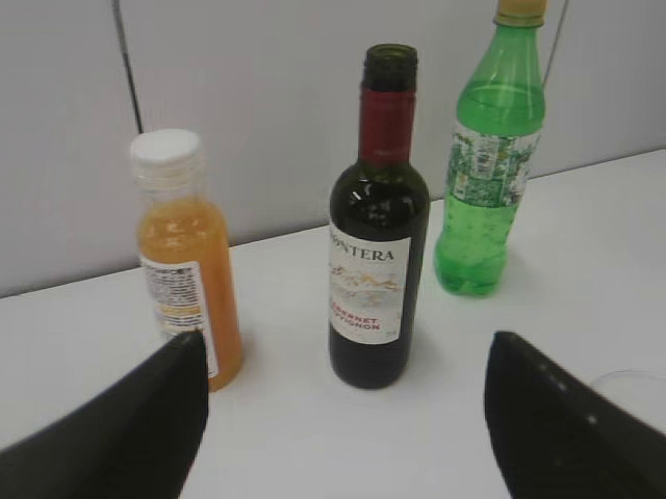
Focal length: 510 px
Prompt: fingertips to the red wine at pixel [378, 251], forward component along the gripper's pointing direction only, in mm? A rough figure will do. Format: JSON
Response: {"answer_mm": 137}

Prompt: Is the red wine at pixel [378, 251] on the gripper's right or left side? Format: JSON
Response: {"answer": "right"}

